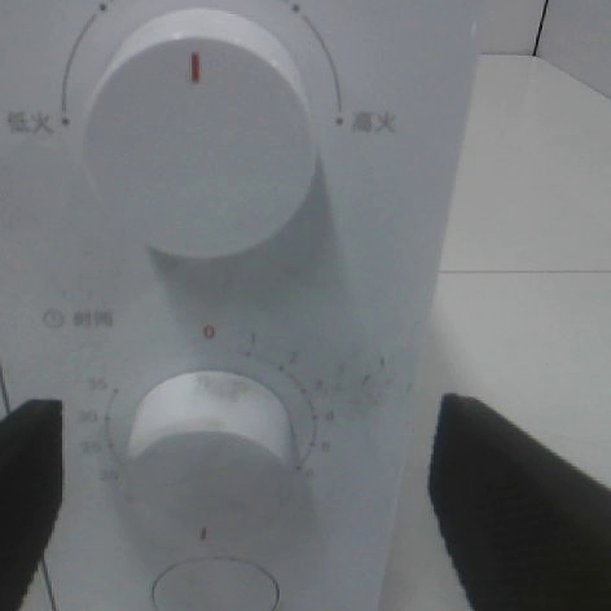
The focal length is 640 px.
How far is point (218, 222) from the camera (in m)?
0.106
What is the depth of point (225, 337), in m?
0.137
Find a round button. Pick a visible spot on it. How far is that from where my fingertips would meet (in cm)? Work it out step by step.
Where the fingertips would meet: at (249, 443), depth ≈ 12.0 cm
Round button: at (212, 589), depth ≈ 17.9 cm
Forward = object depth − fingertip depth = 17.9 − 12.0 = 5.9 cm
Right of the fingertips ≈ -1.0 cm
Down from the fingertips ≈ 5.5 cm
Straight-line distance = √(forward² + right² + down²) = √(5.9² + (-1.0)² + 5.5²) = 8.1 cm
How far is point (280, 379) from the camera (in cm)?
14.3
